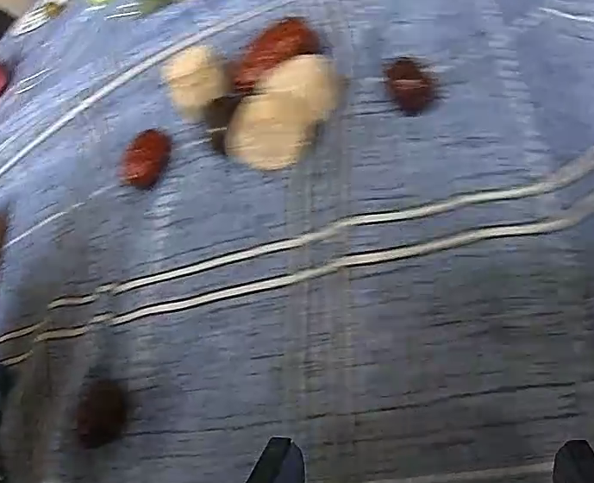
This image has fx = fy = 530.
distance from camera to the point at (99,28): 0.40 meters.
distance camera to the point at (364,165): 0.19 meters.
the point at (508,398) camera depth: 0.13 meters.
